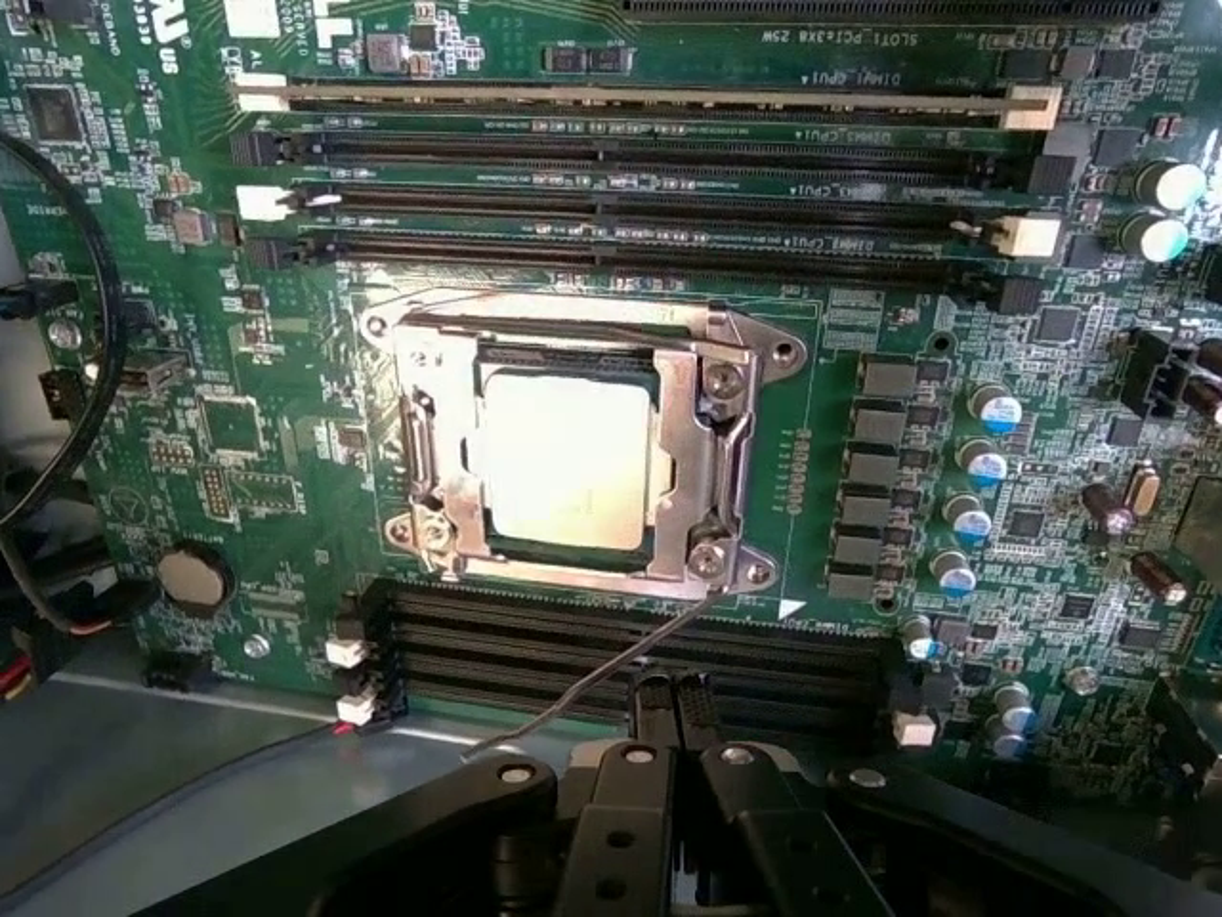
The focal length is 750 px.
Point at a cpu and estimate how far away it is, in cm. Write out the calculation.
Location: (568, 461)
Endpoints: (469, 451), (649, 469)
Apparent span = sqrt((649 - 469)**2 + (469 - 451)**2) = 181 px
Physical span ~ 4.4 cm
Depth = focal length * physical span / apparent span = 750 * 4.4 / 181 = 18.2 cm
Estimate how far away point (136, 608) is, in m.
0.219
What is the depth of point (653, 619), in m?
0.195
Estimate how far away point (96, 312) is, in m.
0.189
